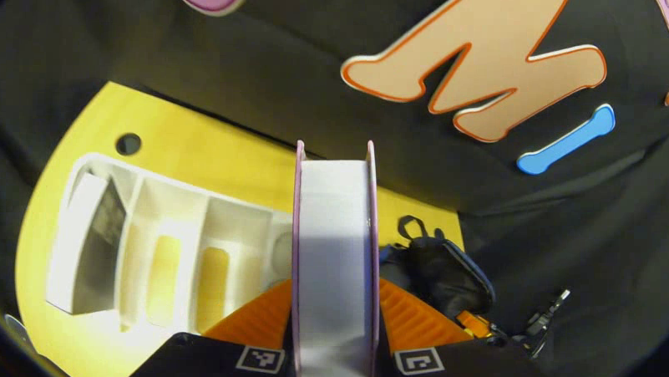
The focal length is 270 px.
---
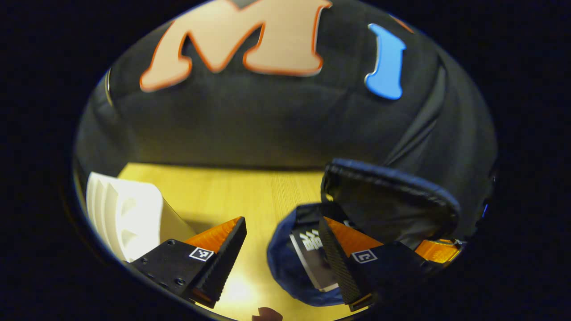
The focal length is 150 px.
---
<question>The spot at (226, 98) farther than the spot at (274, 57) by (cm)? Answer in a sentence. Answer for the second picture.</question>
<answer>The distance from the camera to the spot at (226, 98) exceeds that to the spot at (274, 57) by 5.4 cm.</answer>
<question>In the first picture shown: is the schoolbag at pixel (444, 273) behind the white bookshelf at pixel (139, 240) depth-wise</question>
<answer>yep</answer>
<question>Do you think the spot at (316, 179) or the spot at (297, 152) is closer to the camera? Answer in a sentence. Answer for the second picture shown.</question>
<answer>In the depth comparison of the spot at (316, 179) and the spot at (297, 152), the closer one is the spot at (297, 152).</answer>
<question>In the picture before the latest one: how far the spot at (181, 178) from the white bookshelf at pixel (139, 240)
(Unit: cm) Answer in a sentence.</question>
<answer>Going straight from the spot at (181, 178) to the white bookshelf at pixel (139, 240) covers 16.2 cm.</answer>
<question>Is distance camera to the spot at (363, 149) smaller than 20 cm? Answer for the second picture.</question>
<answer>nope</answer>
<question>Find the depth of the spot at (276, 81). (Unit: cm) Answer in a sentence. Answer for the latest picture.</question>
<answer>The distance between the lens and the spot at (276, 81) is 21.4 cm.</answer>
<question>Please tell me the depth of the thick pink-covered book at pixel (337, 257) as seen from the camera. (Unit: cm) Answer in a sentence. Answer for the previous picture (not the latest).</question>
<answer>The thick pink-covered book at pixel (337, 257) sits 10.2 cm from the camera.</answer>
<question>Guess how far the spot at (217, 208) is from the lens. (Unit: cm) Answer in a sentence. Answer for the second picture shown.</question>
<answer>The spot at (217, 208) is at a depth of 33.1 cm.</answer>
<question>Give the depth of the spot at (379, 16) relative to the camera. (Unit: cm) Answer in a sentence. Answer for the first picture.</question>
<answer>The camera is separated from the spot at (379, 16) by 21.6 cm.</answer>
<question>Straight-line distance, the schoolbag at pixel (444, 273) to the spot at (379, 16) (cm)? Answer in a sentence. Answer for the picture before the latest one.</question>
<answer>Measured point to point, the schoolbag at pixel (444, 273) and the spot at (379, 16) are 44.9 cm apart.</answer>
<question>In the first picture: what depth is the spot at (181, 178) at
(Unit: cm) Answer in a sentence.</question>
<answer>The distance from the camera to the spot at (181, 178) is 45.5 cm.</answer>
